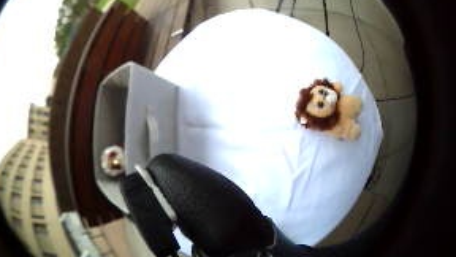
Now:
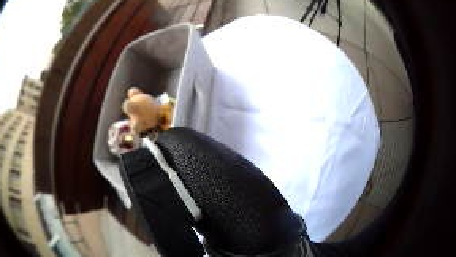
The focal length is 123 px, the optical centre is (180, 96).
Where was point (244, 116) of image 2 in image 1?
[206, 133]
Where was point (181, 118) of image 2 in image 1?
[133, 151]
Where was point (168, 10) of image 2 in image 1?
[149, 20]
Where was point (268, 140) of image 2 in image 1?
[230, 156]
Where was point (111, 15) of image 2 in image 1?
[95, 39]
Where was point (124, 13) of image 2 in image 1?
[107, 35]
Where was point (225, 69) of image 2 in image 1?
[187, 86]
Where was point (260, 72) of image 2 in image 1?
[220, 85]
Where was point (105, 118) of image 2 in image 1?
[98, 144]
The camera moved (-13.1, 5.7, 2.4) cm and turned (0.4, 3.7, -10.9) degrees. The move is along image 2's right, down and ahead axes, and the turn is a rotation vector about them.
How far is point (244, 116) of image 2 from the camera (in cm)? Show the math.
In image 1: (206, 133)
Lens distortion: too large to triangulate
Estimated depth: about 28.1 cm
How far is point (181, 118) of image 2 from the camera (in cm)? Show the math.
In image 1: (133, 151)
Lens distortion: too large to triangulate
Estimated depth: about 19.6 cm
